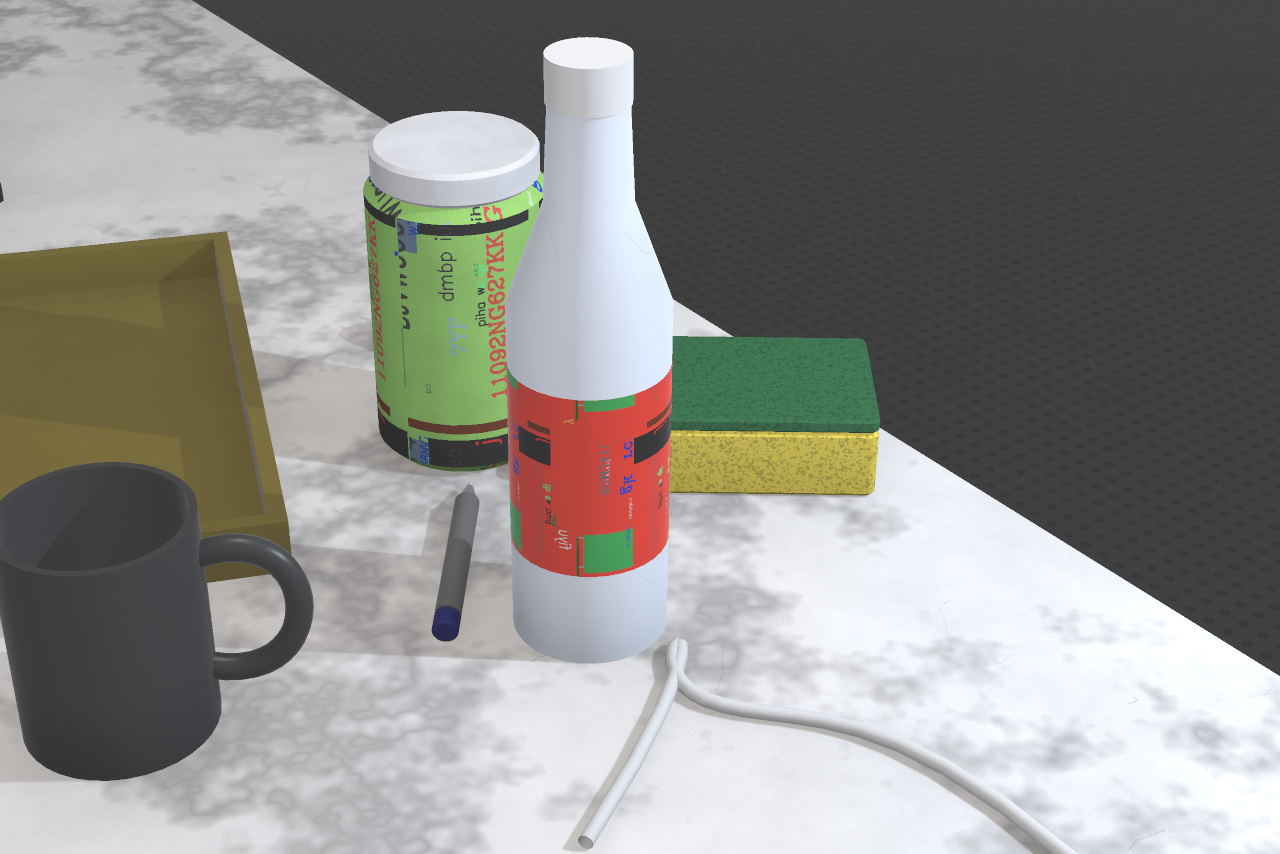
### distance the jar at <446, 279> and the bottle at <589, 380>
5.7 inches.

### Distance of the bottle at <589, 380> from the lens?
27.4 inches.

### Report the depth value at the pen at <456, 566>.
31.3 inches.

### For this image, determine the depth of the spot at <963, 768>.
28.0 inches.

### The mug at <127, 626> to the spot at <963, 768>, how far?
11.5 inches.

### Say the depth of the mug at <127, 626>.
26.4 inches.

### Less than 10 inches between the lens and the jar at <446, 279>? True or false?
False.

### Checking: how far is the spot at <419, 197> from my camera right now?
31.8 inches.

